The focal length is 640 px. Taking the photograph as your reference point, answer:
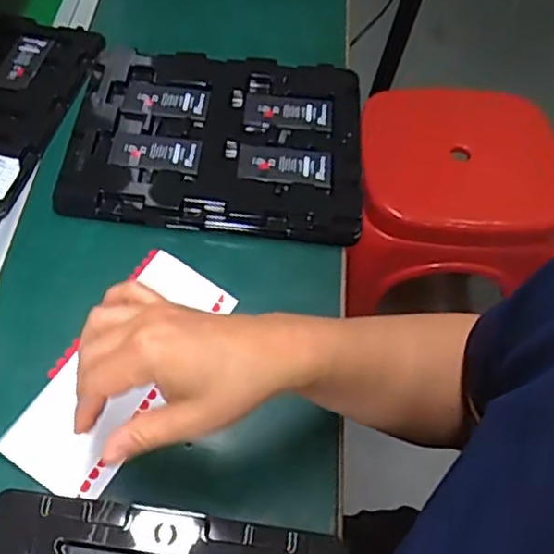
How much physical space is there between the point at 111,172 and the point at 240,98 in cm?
16.2

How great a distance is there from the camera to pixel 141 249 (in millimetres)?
564

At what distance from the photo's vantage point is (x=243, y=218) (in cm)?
57.1

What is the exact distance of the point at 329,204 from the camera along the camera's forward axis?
0.590 metres

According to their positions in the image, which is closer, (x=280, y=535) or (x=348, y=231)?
(x=280, y=535)

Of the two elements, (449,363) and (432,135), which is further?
(432,135)

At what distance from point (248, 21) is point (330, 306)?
0.584 meters

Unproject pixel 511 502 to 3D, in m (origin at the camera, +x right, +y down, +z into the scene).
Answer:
(0.094, 0.092, 0.282)

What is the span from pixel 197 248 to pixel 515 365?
32.4 centimetres

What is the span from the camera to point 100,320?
14.81 inches

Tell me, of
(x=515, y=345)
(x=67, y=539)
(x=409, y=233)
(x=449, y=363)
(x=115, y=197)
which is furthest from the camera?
(x=409, y=233)

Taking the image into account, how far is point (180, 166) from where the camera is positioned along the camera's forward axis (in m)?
0.597

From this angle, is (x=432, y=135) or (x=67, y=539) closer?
(x=67, y=539)

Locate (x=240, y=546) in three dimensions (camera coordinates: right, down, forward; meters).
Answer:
(-0.023, 0.162, 0.384)

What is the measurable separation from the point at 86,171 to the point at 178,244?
0.360 ft

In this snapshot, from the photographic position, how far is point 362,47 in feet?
4.004

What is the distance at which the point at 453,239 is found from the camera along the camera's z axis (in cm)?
97.9

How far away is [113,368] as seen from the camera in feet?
1.096

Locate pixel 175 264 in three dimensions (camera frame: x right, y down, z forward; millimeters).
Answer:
(-88, -10, 541)

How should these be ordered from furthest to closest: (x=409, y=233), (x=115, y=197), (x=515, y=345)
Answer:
1. (x=409, y=233)
2. (x=115, y=197)
3. (x=515, y=345)

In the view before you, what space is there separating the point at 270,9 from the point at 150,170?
0.499 meters

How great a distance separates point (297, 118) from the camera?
0.652 metres

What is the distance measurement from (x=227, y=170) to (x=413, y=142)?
0.513m
